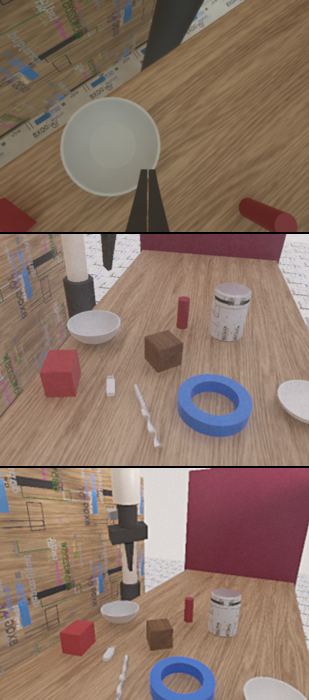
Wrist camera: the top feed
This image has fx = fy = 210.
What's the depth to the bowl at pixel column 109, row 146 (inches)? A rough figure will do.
Around 11 in.

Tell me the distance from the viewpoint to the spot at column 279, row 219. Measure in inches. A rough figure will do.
Around 9 in.

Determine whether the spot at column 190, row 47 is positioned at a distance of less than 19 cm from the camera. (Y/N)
N.

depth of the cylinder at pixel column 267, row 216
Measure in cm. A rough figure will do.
Around 24 cm.

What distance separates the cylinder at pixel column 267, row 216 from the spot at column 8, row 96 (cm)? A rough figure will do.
Around 79 cm.

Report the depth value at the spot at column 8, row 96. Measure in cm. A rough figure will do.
Around 71 cm.

